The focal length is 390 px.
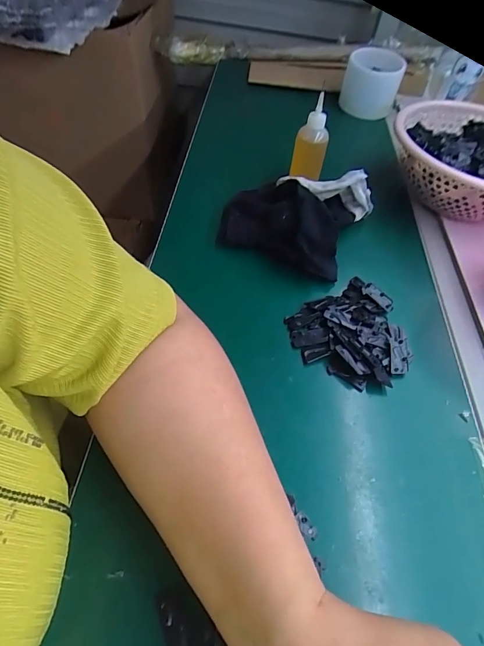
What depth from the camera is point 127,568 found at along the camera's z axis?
24.3 centimetres

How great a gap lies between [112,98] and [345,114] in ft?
1.385

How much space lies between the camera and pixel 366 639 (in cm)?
16.6

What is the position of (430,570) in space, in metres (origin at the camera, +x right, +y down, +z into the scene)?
(0.123, 0.162, 0.257)

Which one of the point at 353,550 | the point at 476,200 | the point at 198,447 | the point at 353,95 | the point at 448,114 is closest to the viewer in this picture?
the point at 198,447

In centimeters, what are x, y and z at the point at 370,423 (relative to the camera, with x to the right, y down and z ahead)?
(10.4, 8.2, 31.9)

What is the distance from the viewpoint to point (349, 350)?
0.339m

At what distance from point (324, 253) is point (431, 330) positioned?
127 millimetres

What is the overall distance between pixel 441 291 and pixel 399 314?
0.070 meters

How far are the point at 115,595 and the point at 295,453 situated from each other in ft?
0.484

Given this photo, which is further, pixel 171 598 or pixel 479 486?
pixel 479 486

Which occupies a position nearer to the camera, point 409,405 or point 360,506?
point 360,506

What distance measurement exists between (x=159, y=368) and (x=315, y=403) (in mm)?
145

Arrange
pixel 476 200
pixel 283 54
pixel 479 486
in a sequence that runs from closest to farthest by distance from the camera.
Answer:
pixel 479 486
pixel 476 200
pixel 283 54

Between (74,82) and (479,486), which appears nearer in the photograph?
(479,486)

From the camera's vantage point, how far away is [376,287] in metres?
0.394

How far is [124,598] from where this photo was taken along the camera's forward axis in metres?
0.237

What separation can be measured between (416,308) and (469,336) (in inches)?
2.20

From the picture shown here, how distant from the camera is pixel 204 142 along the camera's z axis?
0.805m

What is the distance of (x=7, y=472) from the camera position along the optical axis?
6.57 inches

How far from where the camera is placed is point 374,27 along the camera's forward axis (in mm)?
732

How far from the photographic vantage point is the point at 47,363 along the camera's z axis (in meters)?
0.193

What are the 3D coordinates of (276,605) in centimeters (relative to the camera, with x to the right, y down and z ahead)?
(1.5, 12.4, 17.3)
